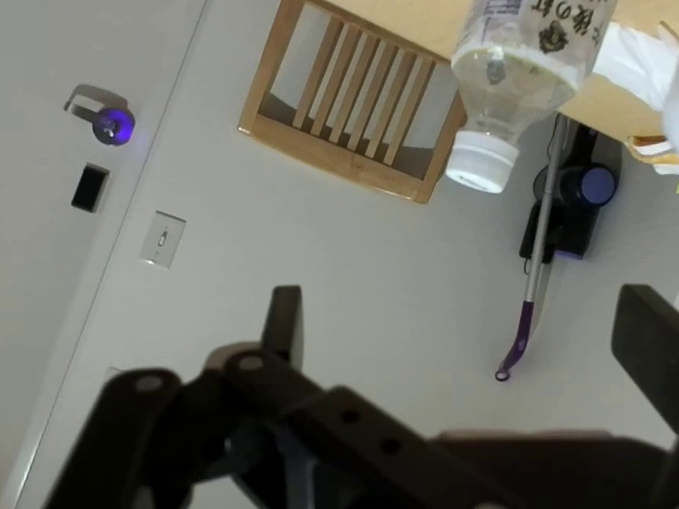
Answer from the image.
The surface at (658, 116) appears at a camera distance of 0.64 m.
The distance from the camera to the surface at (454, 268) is 1.50 m.
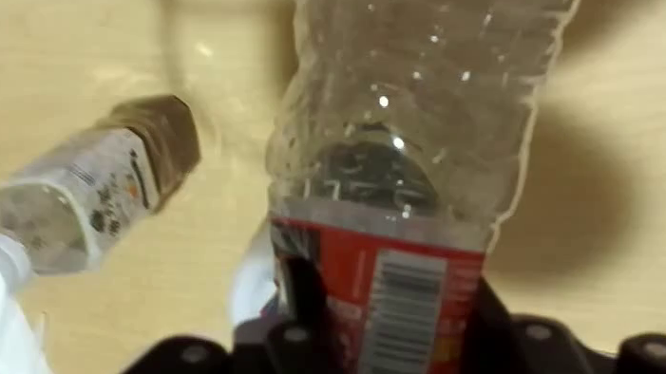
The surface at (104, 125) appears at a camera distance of 0.43 m.
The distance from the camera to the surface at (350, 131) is 0.16 m.
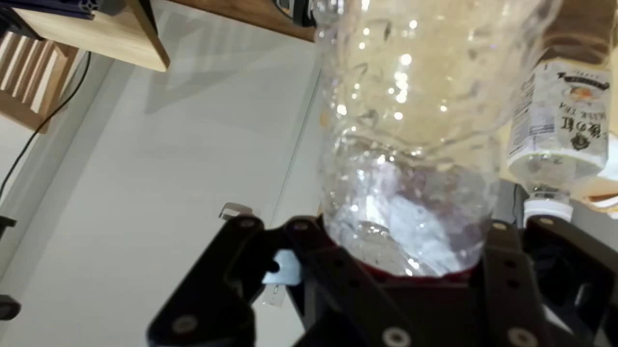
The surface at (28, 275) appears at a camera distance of 1.41 m.
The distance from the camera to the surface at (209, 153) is 1.57 m.
